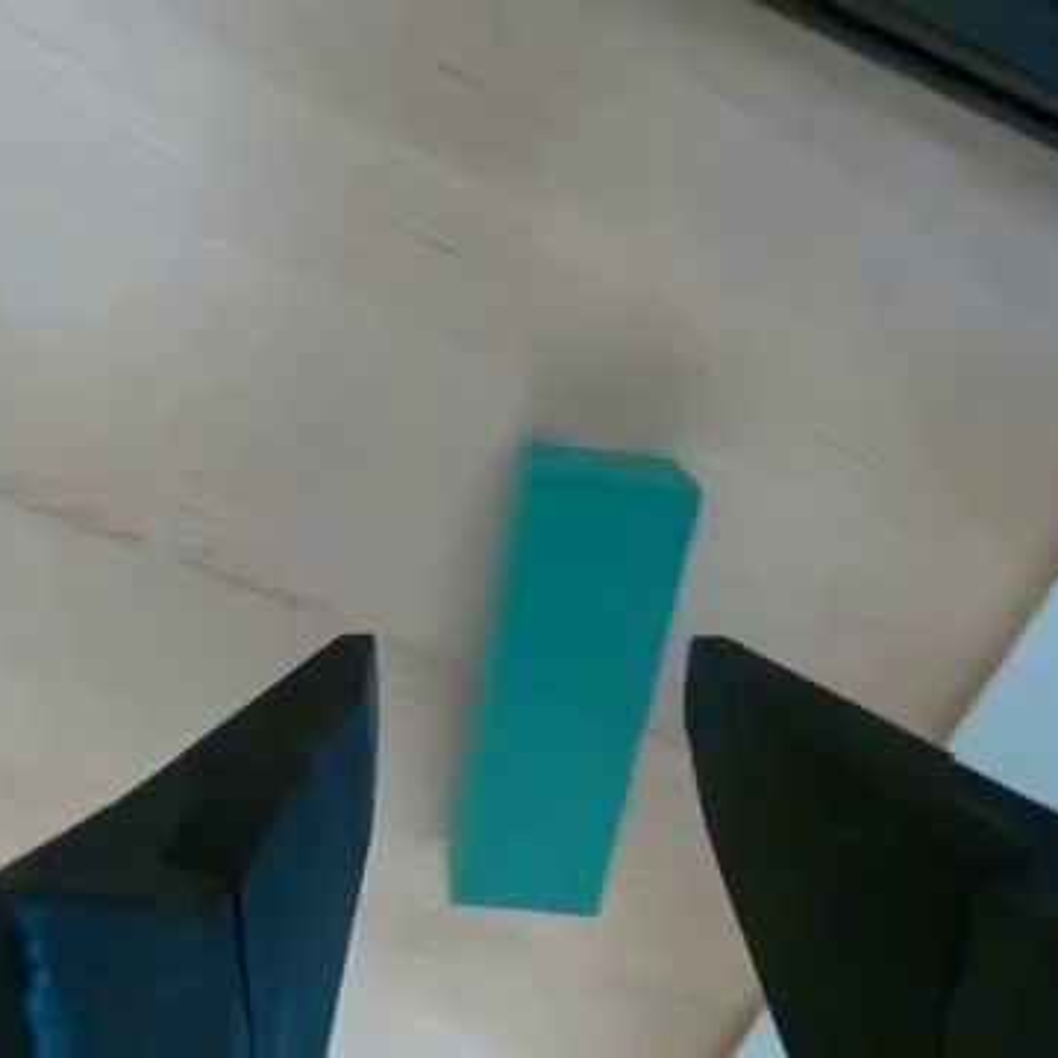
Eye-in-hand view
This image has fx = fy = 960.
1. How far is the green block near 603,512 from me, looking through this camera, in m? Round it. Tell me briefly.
The distance from the camera to the green block near 603,512 is 0.14 metres.
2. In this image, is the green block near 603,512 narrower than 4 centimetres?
yes
